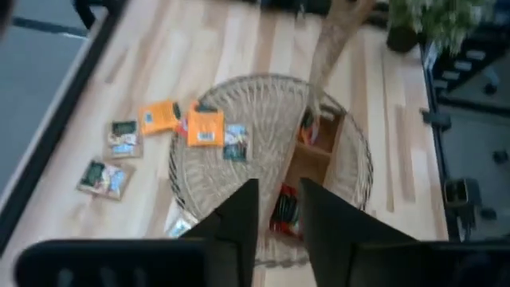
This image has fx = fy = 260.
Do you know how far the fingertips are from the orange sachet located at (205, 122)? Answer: 15.6 inches
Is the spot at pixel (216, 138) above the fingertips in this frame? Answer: yes
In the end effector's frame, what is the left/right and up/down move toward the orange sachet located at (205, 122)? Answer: 4.2 inches left; 2.7 inches down
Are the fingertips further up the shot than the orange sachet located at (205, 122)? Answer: no
